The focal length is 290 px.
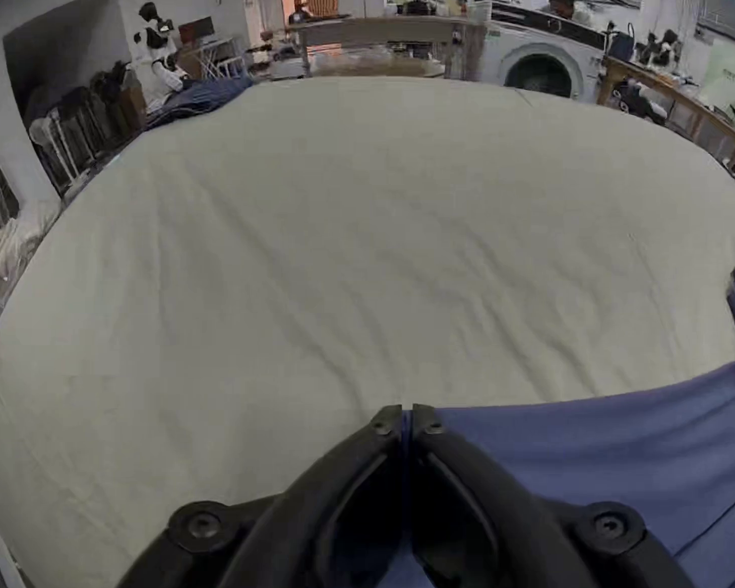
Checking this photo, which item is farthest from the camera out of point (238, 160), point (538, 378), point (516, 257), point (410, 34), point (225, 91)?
point (410, 34)

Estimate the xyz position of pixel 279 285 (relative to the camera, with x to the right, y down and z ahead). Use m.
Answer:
(-0.071, -0.006, 0.224)

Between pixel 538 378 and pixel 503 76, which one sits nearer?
pixel 538 378

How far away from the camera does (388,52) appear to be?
1360 mm

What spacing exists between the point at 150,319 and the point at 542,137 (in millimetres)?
591

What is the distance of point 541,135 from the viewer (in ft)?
1.259

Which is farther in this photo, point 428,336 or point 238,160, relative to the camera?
point 238,160

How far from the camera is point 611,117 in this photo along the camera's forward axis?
0.508 meters

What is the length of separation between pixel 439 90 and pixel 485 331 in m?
0.607

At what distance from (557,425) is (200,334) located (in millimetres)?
251

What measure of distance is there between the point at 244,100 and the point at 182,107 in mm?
160

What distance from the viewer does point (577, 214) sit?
26.1 cm

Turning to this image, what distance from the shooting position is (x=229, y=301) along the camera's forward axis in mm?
218

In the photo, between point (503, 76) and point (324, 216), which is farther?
point (503, 76)

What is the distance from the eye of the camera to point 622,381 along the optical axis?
15.6cm

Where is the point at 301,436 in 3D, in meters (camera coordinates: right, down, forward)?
(-0.042, 0.086, 0.159)

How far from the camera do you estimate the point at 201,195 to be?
30.9cm

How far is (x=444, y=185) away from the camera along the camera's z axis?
29.4 cm

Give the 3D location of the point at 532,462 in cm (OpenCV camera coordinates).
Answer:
(8.5, 9.3, 12.0)

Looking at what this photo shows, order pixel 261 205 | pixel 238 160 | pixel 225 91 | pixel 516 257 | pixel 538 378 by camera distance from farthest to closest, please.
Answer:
pixel 225 91
pixel 238 160
pixel 261 205
pixel 516 257
pixel 538 378

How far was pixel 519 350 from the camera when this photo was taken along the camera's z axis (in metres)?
0.182

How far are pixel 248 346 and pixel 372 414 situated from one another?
9.9cm

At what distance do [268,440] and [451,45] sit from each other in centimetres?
165.8
